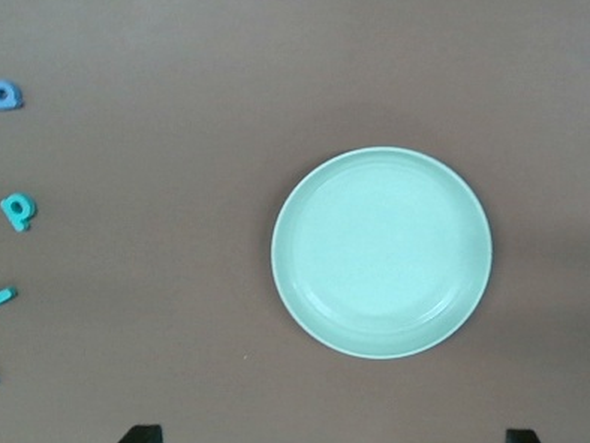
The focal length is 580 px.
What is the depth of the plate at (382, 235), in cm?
52.5
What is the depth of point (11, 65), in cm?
50.9
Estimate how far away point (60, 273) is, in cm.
55.3
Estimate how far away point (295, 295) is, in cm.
54.0
